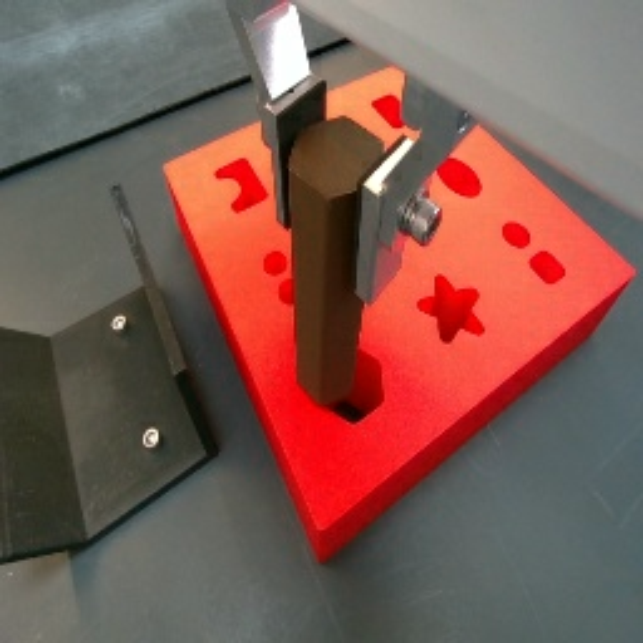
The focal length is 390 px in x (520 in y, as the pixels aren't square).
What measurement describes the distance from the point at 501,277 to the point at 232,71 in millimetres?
330

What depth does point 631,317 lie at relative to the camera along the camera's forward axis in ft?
0.928

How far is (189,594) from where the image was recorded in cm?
20.3

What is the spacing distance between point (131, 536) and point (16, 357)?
0.114 m

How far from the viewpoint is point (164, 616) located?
19.8 centimetres

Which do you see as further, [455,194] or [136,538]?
[455,194]

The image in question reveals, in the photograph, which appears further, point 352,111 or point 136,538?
point 352,111

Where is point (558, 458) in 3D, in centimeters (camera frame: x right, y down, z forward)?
(14.8, 6.2, 23.5)

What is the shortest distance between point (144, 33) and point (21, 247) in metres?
0.198

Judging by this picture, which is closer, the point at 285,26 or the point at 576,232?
the point at 285,26

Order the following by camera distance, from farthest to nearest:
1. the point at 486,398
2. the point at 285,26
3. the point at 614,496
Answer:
the point at 614,496, the point at 486,398, the point at 285,26

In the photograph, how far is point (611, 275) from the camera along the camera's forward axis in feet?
0.775

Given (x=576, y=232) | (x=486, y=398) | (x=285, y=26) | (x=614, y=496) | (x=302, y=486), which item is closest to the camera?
(x=285, y=26)

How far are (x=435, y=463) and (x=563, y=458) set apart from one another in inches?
3.23

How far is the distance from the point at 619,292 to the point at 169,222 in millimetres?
328

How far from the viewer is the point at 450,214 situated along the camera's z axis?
26.1cm

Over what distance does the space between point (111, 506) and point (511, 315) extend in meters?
0.239

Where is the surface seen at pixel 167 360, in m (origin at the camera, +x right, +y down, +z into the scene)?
(-0.098, 0.020, 0.261)

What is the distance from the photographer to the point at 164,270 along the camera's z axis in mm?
305

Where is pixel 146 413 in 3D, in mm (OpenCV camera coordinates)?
(-104, 43, 243)

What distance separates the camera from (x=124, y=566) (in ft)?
0.684

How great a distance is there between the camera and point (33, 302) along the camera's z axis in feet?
0.953

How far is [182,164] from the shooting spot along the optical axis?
0.287 meters
